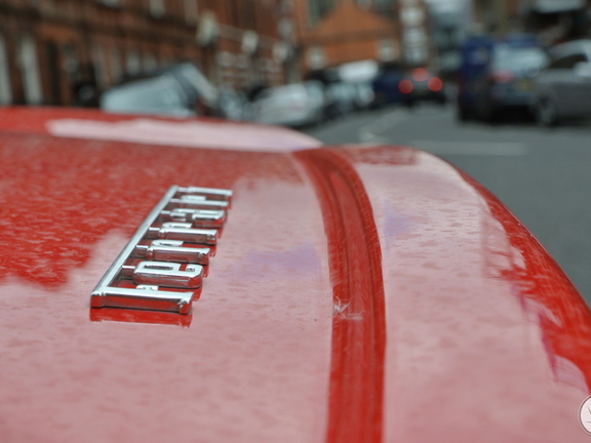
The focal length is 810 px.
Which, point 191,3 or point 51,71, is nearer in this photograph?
point 51,71

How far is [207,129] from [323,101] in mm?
25882

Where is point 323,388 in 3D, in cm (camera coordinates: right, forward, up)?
(3, 74, -15)

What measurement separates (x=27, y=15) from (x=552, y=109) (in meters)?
14.2

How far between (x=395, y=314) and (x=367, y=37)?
74.3 metres

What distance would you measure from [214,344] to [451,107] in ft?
120

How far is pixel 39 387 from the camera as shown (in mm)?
695

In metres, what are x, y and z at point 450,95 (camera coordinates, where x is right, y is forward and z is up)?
(8.81, 46.05, 7.13)

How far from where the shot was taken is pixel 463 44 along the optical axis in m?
20.9

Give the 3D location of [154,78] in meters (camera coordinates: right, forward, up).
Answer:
(-1.79, 10.32, 1.82)

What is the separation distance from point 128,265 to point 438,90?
3655cm

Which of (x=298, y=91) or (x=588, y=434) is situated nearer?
(x=588, y=434)

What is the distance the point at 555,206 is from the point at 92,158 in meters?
4.87

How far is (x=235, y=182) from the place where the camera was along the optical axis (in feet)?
4.89

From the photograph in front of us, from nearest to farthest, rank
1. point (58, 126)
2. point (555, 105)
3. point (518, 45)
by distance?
point (58, 126) → point (555, 105) → point (518, 45)

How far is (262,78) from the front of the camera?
4820 centimetres

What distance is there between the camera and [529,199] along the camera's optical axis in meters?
6.23

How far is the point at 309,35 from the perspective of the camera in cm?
7156

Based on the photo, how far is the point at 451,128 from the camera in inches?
640

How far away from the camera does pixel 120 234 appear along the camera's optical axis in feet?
3.63

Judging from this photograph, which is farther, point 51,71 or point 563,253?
point 51,71

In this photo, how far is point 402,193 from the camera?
127 cm

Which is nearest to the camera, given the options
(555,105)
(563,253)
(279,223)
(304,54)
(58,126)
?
(279,223)
